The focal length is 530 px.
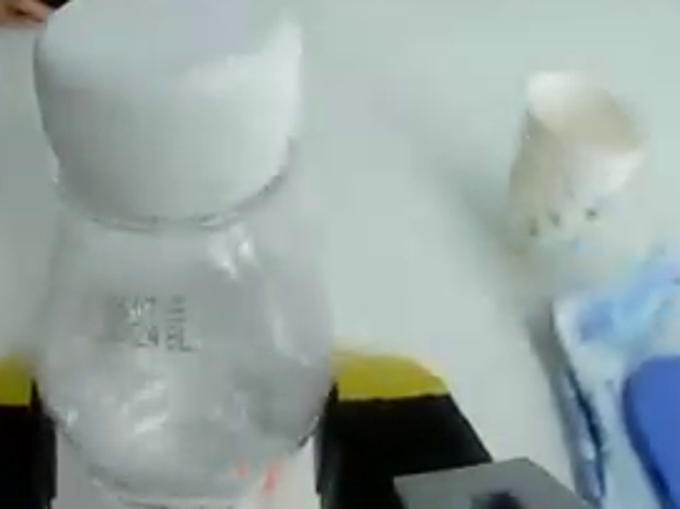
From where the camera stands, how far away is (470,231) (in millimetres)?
296

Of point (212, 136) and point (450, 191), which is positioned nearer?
point (212, 136)

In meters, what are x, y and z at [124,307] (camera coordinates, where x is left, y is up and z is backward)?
(0.028, -0.008, -0.066)

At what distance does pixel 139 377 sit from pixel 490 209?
0.270 m

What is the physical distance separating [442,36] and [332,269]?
0.313 meters

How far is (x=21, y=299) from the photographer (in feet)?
0.710

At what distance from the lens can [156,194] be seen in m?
0.060

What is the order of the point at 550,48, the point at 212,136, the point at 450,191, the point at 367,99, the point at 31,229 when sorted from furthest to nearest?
the point at 550,48, the point at 367,99, the point at 450,191, the point at 31,229, the point at 212,136

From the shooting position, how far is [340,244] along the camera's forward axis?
0.905ft

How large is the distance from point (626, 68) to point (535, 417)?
0.422 meters

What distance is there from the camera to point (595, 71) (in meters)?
0.467

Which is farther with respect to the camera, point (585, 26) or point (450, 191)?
point (585, 26)

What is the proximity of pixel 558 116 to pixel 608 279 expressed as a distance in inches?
3.80

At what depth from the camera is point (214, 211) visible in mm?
63

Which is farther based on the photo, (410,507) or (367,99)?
(367,99)

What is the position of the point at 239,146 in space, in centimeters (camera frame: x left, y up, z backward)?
(1.1, 1.2, -5.9)

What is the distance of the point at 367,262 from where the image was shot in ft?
0.889

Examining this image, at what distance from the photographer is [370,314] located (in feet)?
0.817

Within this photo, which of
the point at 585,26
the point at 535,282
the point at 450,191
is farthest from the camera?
the point at 585,26

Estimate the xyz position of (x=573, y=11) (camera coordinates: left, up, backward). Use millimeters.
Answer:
(-319, 277, -589)

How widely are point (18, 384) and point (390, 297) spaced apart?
192 mm

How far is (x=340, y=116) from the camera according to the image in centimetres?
35.7

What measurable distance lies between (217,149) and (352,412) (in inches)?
2.18
